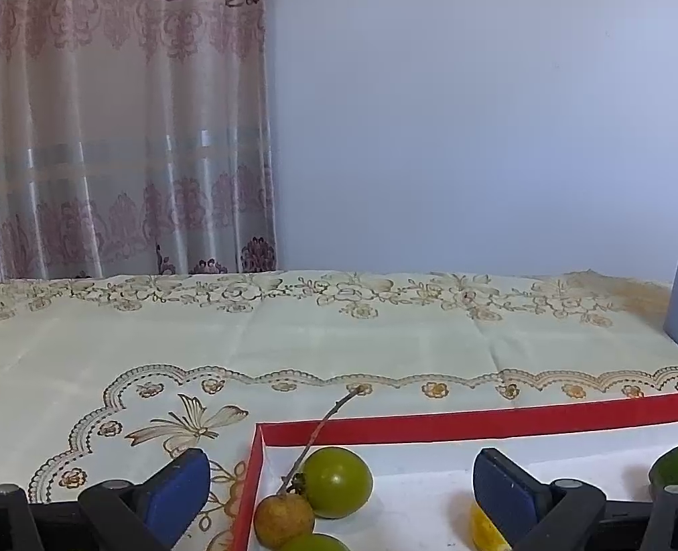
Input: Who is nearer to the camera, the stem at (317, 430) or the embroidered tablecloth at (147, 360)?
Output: stem
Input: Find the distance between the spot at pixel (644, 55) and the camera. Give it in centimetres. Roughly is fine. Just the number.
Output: 83
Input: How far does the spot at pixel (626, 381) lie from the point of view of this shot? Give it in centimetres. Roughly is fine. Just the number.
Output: 34
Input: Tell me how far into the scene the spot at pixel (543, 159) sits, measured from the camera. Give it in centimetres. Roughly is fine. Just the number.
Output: 104
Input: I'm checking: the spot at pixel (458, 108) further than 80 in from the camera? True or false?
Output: False
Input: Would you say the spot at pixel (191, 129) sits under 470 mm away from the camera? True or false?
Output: False
